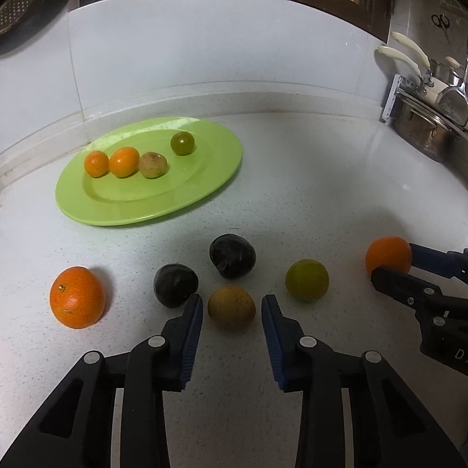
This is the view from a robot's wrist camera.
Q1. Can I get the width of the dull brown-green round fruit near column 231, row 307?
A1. The dull brown-green round fruit near column 231, row 307: about 26 mm.

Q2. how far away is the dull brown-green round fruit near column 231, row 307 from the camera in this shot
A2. Looks like 116 mm.

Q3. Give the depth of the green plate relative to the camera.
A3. I'd say 186 mm.

